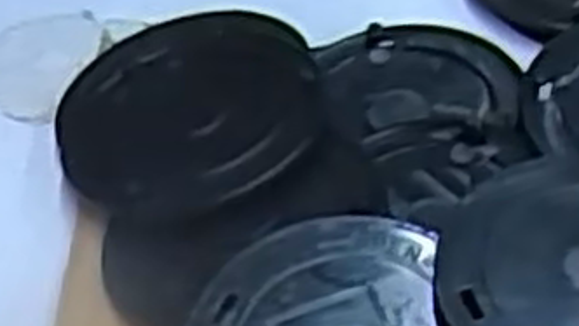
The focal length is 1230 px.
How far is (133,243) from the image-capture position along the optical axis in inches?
11.24

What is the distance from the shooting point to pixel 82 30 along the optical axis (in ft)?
1.184

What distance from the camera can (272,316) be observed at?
0.257m

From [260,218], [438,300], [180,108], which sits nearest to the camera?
[438,300]

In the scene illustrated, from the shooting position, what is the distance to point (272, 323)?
256 mm

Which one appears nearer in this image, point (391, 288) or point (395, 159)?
point (391, 288)

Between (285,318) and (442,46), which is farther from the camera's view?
(442,46)

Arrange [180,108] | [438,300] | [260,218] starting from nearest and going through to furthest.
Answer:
[438,300] → [260,218] → [180,108]

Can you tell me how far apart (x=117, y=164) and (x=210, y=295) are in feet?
0.166

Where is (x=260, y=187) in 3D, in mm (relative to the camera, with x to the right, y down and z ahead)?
(-7, 6, 283)

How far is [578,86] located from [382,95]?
0.050m

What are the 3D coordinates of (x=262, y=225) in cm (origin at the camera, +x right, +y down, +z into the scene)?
(-0.6, 1.4, 27.5)

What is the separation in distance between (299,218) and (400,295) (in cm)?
3.2

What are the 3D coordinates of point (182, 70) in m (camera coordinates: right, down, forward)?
(-0.028, -0.024, 0.324)

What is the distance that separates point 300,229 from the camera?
271 mm

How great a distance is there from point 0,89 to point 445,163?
4.96 inches

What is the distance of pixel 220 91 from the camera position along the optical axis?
0.311 meters

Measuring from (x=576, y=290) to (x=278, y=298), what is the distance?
0.203 feet

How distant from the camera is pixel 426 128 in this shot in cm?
30.2

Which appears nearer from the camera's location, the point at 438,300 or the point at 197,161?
the point at 438,300

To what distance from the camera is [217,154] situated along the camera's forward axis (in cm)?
29.2

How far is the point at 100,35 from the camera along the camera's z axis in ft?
1.171

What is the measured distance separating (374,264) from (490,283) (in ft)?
0.086
